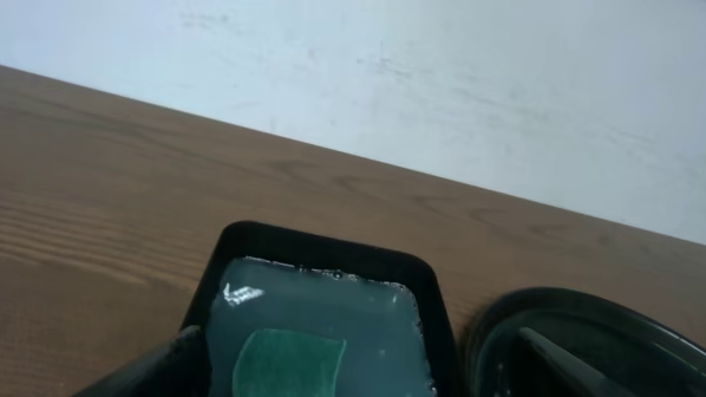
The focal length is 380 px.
### Quick one: fingertip distance to the green sponge at (x=289, y=360) in cm? Number only.
16.2

